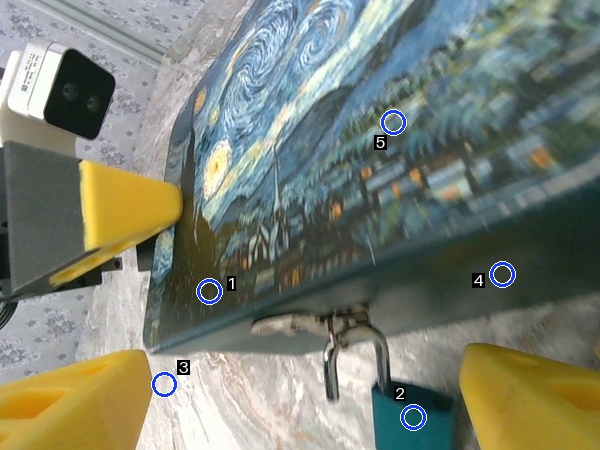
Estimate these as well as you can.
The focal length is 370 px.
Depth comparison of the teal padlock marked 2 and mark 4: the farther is the teal padlock marked 2.
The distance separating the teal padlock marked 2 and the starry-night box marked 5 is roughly 8 cm.
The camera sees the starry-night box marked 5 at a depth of 7 cm.
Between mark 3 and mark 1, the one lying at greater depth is mark 3.
